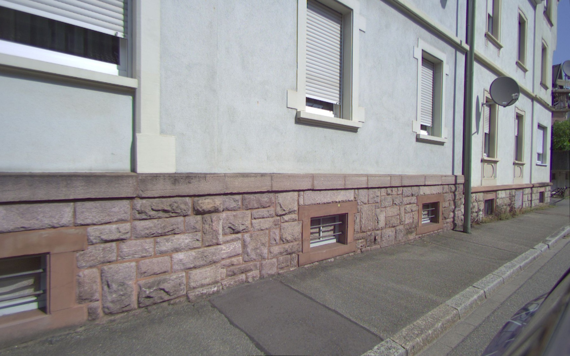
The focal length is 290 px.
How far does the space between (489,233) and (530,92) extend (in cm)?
809

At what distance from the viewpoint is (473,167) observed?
8.12 meters

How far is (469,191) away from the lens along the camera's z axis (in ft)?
25.4

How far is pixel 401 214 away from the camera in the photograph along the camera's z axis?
5679 mm

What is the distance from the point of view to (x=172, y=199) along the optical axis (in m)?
2.86

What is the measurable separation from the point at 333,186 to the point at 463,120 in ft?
17.4

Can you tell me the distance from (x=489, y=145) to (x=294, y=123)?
8579 millimetres

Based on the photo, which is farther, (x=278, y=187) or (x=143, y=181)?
(x=278, y=187)

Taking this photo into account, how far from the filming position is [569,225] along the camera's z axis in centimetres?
894

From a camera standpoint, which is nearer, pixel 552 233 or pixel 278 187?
pixel 278 187

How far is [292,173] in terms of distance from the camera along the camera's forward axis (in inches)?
155

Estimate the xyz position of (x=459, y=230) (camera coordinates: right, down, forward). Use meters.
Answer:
(4.39, 1.31, 7.25)

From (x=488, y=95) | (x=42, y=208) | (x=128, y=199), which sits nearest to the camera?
(x=42, y=208)

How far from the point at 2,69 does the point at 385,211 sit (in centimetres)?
520

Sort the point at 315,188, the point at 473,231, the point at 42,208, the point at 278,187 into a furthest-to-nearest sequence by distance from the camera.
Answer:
1. the point at 473,231
2. the point at 315,188
3. the point at 278,187
4. the point at 42,208

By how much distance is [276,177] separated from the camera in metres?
3.71

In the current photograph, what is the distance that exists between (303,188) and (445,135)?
4735 millimetres

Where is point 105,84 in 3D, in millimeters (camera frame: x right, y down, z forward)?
(-1560, -765, 2615)

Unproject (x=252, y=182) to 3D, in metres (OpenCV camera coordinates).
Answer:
(-0.34, 0.09, 3.50)

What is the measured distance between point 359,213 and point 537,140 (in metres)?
12.3

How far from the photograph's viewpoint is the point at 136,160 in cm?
277

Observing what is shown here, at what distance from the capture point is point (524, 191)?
37.6ft

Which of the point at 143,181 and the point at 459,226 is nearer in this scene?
the point at 143,181
